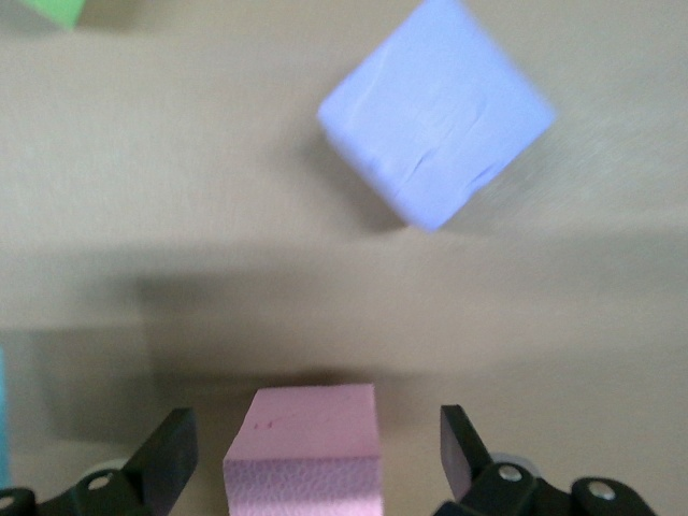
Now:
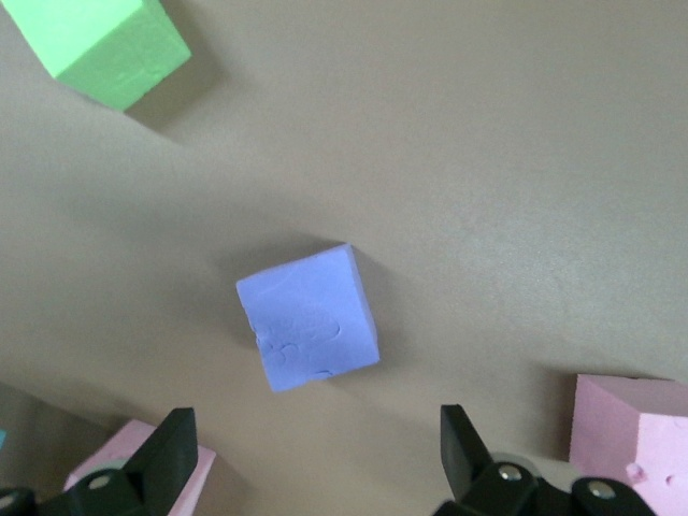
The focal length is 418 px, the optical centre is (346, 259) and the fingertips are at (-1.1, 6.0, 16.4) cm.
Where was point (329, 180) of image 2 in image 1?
out of view
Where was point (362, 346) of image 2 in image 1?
[524, 111]
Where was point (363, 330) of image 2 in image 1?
[514, 89]
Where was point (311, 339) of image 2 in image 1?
[449, 136]
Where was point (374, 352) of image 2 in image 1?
[540, 116]
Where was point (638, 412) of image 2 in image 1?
out of view
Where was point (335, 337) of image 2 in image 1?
[481, 117]
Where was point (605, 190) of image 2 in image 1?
out of view
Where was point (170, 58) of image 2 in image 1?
out of view
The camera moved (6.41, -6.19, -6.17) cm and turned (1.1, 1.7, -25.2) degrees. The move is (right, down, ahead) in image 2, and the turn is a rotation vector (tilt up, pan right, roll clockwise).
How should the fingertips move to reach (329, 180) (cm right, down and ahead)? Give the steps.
In image 1: out of view, so can't triangulate
Estimated depth: about 26.1 cm
Right of the camera = (x - centre x) * depth / focal length = (329 - 346) * 26.1 / 418 = -1.1 cm
Down from the camera = (y - centre y) * depth / focal length = (180 - 259) * 26.1 / 418 = -4.9 cm
Offset = (right, down, depth) - fingertips = (-1.1, -4.9, 26.1) - (-1.1, 6.0, 16.4) = (0.0, -10.9, 9.7) cm
Between the fingers? no
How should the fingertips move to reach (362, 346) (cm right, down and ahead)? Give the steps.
In image 1: (524, 111)
Lens distortion: small
With the camera's turn undone = (524, 111) rotated by (-1.1, -1.7, 25.2) degrees = (552, 207)
Parallax in x = 552 - 362 = 190 px
Pixels from centre = 552 - 346 = 206 px
Depth = (focal length * move right - pixels from centre * move ahead) / parallax = (418 * 6.41 - 206 * (-6.17)) / 190 = (2679.38 - (-1271.02)) / 190 = 3950.4 / 190 = 20.8 cm
Right of the camera = (x - centre x) * depth / focal length = (362 - 346) * 20.8 / 418 = 0.8 cm
Down from the camera = (y - centre y) * depth / focal length = (346 - 259) * 20.8 / 418 = 4.3 cm
Offset = (right, down, depth) - fingertips = (0.8, 4.3, 20.8) - (-1.1, 6.0, 16.4) = (1.9, -1.7, 4.4) cm
Between the fingers? no
